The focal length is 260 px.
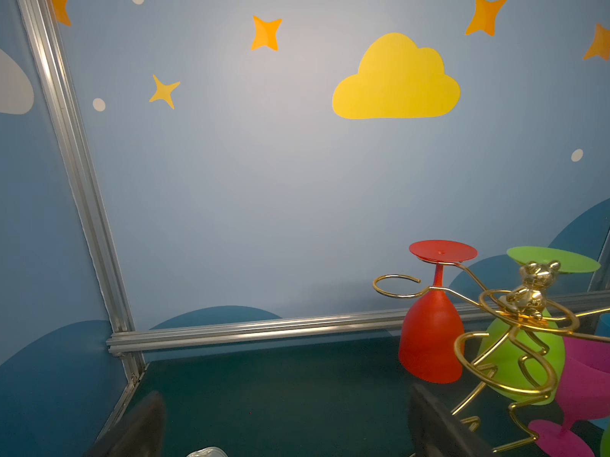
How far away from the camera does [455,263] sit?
31.3cm

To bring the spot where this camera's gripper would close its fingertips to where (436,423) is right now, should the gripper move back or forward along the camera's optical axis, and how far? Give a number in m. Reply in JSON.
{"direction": "back", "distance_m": 0.017}

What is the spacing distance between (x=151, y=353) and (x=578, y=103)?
1.03 m

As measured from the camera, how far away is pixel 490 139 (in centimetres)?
58.7

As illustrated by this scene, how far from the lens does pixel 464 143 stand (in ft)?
1.90

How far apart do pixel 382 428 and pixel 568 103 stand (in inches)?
27.48

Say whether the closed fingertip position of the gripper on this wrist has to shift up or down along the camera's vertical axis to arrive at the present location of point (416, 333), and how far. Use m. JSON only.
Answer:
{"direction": "down", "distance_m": 0.070}

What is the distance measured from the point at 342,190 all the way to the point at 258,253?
22.0 cm

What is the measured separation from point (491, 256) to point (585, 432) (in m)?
0.33

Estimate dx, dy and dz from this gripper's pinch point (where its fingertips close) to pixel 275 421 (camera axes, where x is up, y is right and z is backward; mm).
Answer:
(-253, -44, -326)

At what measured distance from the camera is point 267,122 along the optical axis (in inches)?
19.63

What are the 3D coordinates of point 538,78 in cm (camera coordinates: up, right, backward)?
(26.8, 44.7, -57.4)

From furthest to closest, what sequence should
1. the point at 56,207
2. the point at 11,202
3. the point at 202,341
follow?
the point at 202,341 > the point at 56,207 > the point at 11,202

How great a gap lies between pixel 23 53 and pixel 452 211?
0.82 metres

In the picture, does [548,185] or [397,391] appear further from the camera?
[548,185]

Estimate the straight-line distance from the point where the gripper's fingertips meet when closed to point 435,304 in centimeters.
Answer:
30.7

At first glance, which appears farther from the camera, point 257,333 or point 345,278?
point 345,278

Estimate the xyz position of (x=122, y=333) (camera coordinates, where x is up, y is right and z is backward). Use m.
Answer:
(-0.214, -0.400, -0.510)

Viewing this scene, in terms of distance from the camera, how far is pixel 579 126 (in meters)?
0.62

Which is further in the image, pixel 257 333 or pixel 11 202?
pixel 257 333

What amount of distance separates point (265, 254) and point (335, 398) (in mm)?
299

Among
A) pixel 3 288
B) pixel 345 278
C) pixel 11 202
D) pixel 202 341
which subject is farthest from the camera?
pixel 345 278

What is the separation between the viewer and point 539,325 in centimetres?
22.6

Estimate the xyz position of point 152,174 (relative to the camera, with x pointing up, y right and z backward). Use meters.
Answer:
(0.094, -0.295, -0.480)

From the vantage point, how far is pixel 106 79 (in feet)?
1.43

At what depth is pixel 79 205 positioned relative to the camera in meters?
0.45

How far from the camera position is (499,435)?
0.42 meters
